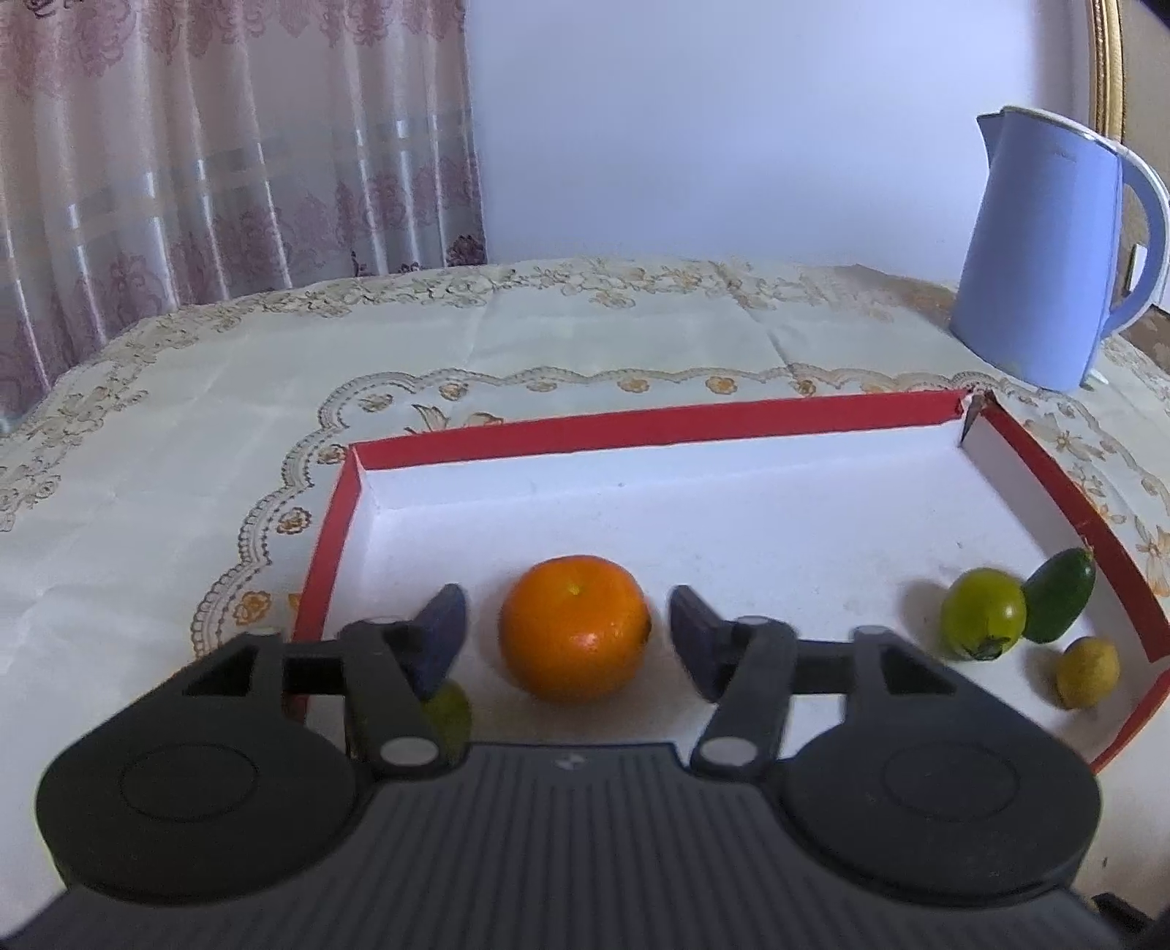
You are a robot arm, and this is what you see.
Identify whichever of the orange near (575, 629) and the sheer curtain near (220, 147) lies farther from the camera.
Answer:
The sheer curtain, I'd say.
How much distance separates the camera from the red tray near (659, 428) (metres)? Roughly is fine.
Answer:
I'd say 0.22 metres.
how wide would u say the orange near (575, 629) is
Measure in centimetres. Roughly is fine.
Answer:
About 4 centimetres across.
